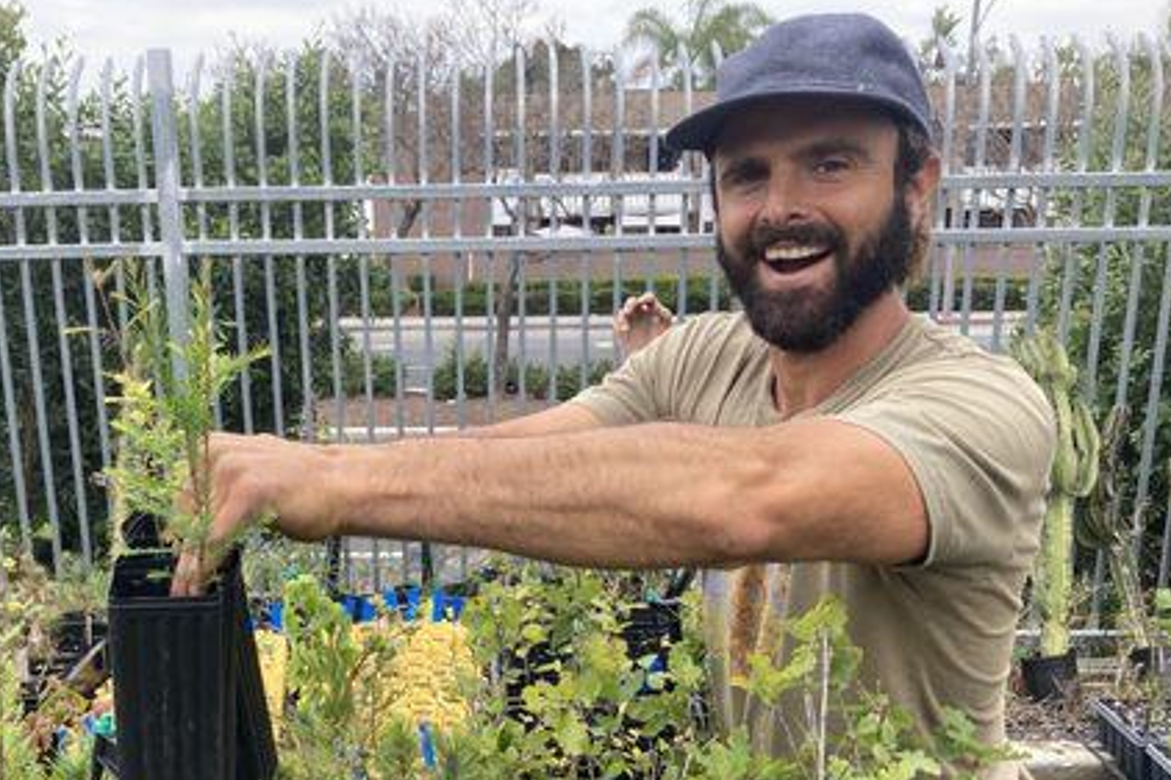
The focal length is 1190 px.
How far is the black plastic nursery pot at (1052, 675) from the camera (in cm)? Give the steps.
Opposite edges: (1020, 675), (1077, 675)
True size ≈ 20.8 cm
Apparent size = 1077 - 1020 = 57 px
Depth = focal length * true size / apparent size = 1190 * 20.8 / 57 = 434.2 cm
